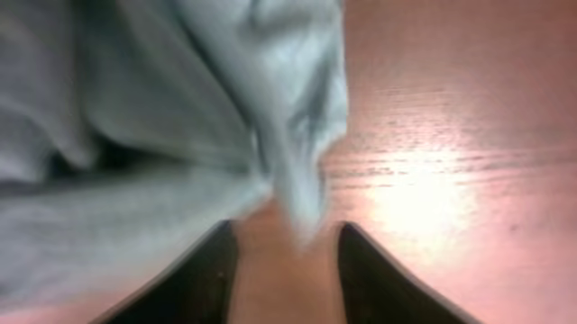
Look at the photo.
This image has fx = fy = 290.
Question: Please report the distance between the lens and the surface at (505, 254). A rough figure will do.
Answer: 255 mm.

Question: Could you work out the distance between the surface at (121, 126) and the surface at (381, 42)? A rough figure will do.
Answer: 159 mm.

Question: What depth does the camera see the surface at (388, 272) at? A rough figure will do.
Answer: 67 mm.

Question: Please report the distance between the lens and the surface at (21, 182). A rough figure will do.
Answer: 187 mm.

Question: please estimate depth for the surface at (121, 126)
A rough figure will do.
Answer: 174 mm.

Question: Measured from the camera, is the surface at (273, 310) farther than the surface at (213, 38)? (Y/N)
Answer: Y.

Question: How far is it from the surface at (388, 272) over to the surface at (21, 182)? A rough figure will do.
Answer: 229 mm.

Question: How far is the surface at (381, 42) from me, looking through this camera? A rough figure will do.
Answer: 161 mm.

